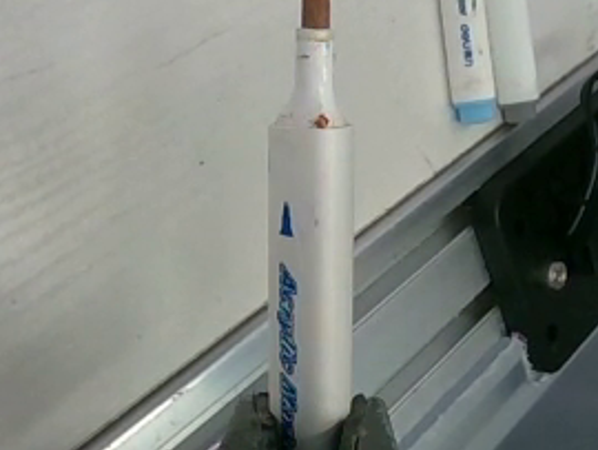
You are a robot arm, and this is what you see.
<question>Camera distance of the white pen at (306,229)? Round it.</question>
<answer>12 centimeters from the camera.</answer>
<question>Estimate how far the surface at (499,100) lies from the white pen at (306,229) in the physical scene. Round it.</question>
<answer>I get 17 centimeters.</answer>
<question>Could you estimate how far the surface at (242,107) is from the camera? Round it.</question>
<answer>Roughly 22 centimeters from the viewpoint.</answer>
<question>What's the distance between the surface at (510,202) and the surface at (331,442)? Round it.</question>
<answer>Close to 16 centimeters.</answer>
<question>How far off is the surface at (499,100) from whoever took this picture? Round it.</question>
<answer>The surface at (499,100) sits about 28 centimeters away.</answer>
